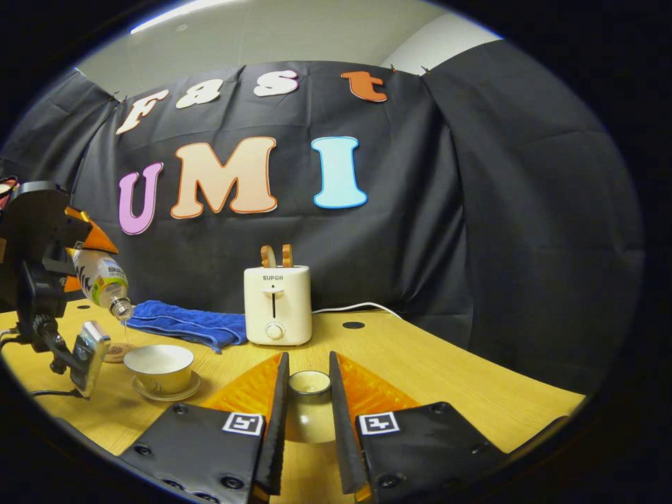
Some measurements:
Relative to the camera, the teacup lid at (309,412) sits at a depth of 83 mm.
The vector from the folded blue towel at (185,324) to the teacup lid at (309,412) has a length of 465 mm.
From the lens, the white toaster at (278,304) is about 408 mm away.
The estimated depth of the folded blue towel at (185,324) from the camera is 401 mm.
The range from the camera to the wooden table at (465,391) is 204 mm.
